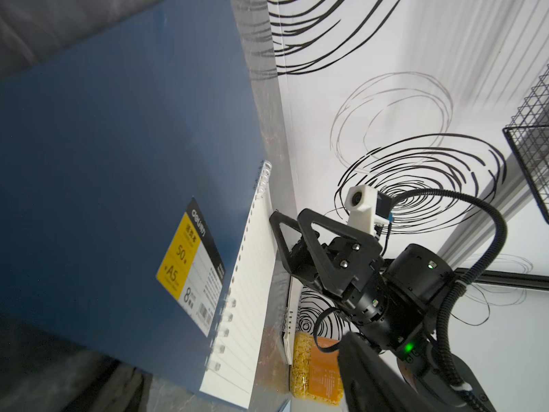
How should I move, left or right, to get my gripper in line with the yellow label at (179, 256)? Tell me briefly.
Looks like left.
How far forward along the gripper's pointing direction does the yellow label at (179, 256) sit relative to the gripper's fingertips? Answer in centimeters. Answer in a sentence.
It's 3.8 cm.
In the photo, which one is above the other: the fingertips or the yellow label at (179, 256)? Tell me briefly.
The yellow label at (179, 256) appears above the fingertips in the photo.
